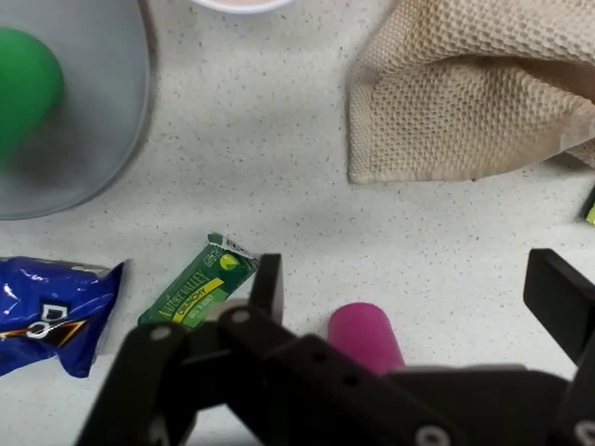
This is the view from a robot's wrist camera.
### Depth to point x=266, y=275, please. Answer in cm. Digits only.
14.0

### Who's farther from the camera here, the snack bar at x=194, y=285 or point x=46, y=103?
snack bar at x=194, y=285

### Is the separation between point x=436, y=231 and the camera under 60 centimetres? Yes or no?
Yes.

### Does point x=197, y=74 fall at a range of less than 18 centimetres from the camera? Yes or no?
No.

